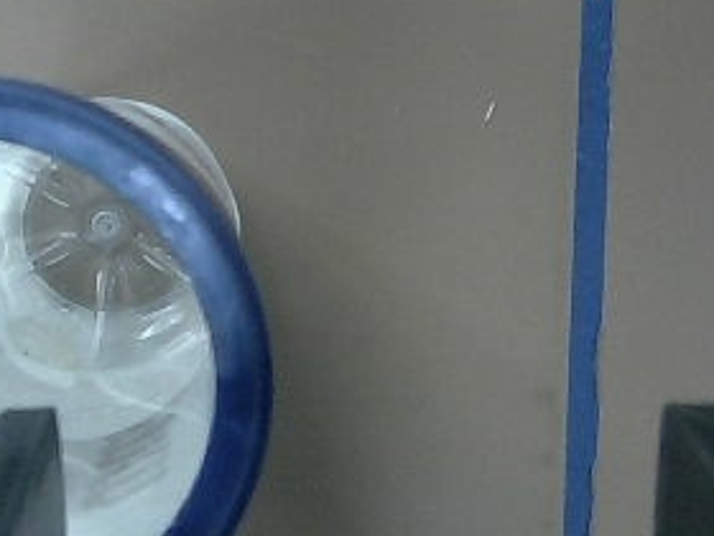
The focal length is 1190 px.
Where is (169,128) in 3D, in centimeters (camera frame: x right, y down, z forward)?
(-5.6, -4.1, 34.9)

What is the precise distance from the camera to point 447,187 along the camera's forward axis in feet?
1.183

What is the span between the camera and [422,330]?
366mm

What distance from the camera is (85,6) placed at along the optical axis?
1.123 ft

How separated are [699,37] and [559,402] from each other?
0.118 metres

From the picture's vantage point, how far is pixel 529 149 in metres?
0.362

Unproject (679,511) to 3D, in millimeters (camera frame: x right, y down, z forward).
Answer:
(40, 30, 154)

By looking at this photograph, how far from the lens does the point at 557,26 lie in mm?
358

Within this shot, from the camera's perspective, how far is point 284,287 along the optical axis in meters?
0.360

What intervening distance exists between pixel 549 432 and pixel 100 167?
9.25 inches

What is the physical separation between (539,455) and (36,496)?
0.832 ft

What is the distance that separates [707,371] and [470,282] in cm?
7.8

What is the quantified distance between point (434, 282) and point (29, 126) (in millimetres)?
209

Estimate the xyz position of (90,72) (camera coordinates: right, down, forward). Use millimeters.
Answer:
(-79, -57, 345)

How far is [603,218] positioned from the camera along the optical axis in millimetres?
367

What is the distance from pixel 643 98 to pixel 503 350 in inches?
3.43

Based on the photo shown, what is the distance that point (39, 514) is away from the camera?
0.464ft

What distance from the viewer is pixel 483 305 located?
1.203 feet
